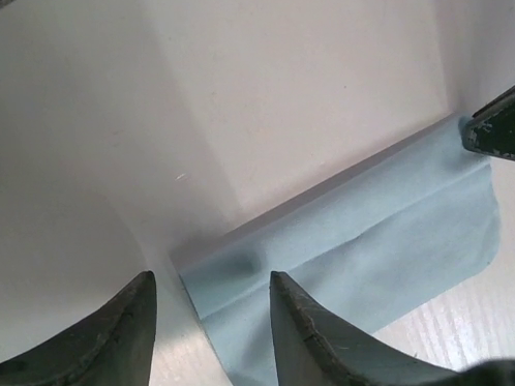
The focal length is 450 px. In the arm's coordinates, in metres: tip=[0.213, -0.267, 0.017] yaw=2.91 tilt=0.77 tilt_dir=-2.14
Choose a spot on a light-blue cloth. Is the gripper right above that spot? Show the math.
Light-blue cloth: at (381, 242)
Where the gripper would land: (203, 274)
Error right in the image ≈ 0.074 m
Error up in the image ≈ 0.007 m
Image right, in the arm's axes = (cos(yaw), sin(yaw)) = (cos(2.91), sin(2.91)) = (-0.973, 0.230)
Image up, in the arm's axes = (-sin(yaw), cos(yaw)) = (-0.230, -0.973)
Move = error right · image right + error up · image up = 0.074 · (-0.973, 0.230) + 0.007 · (-0.230, -0.973) = (-0.074, 0.010) m
Target = tip + move = (0.213, -0.267) + (-0.074, 0.010) = (0.139, -0.257) m
Distance to move = √((-0.074)² + 0.010²) = 0.075 m
Lined up (within 0.02 m)? 0.075 ≥ 0.02, so no
